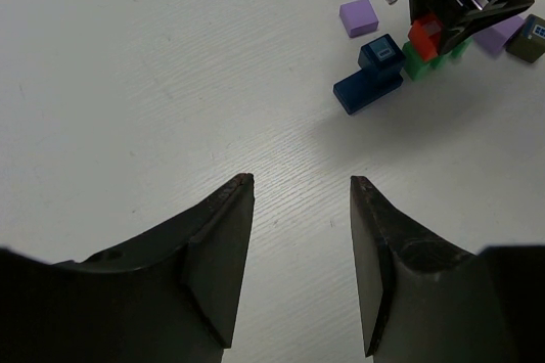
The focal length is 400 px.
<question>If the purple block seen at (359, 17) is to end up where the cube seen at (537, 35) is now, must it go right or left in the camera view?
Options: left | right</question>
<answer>right</answer>
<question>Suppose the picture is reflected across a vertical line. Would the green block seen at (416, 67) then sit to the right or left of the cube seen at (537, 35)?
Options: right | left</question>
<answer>right</answer>
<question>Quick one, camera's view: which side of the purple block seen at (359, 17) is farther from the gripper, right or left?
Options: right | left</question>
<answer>right</answer>
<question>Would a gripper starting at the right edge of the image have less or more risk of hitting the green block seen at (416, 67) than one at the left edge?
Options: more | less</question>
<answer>more</answer>
